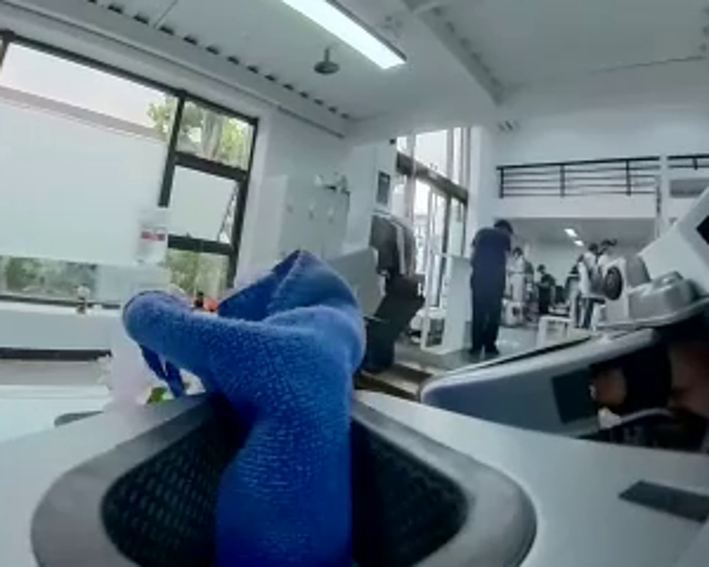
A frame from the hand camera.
### Is pixel x=332, y=201 at less than 200 centimetres from the camera? (yes/no)
No.

### How far is pixel x=10, y=431 from me, looking through this camera? (in cm) No need to be exact. Don't use digits.
Thirty-seven centimetres.

### Figure out whether pixel x=329, y=43 or pixel x=469, y=17 is nearer the camera.
Pixel x=469, y=17.

### I want the one farther from the camera, pixel x=291, y=79 or pixel x=476, y=346.
Pixel x=476, y=346.

